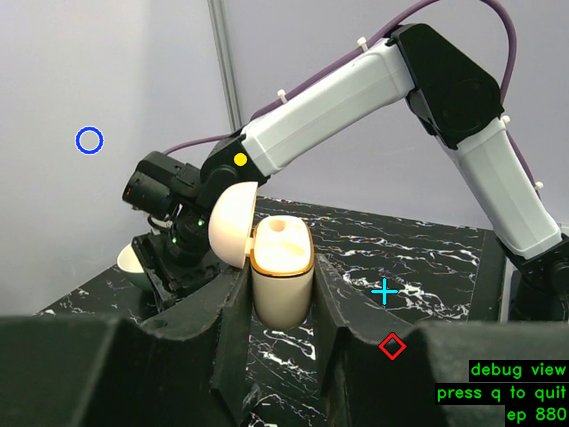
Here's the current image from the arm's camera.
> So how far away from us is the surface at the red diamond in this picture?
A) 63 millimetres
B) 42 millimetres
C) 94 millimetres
B)
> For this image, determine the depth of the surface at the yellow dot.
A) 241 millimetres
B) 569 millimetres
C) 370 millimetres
C)
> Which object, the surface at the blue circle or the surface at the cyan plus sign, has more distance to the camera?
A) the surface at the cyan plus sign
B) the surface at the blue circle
B)
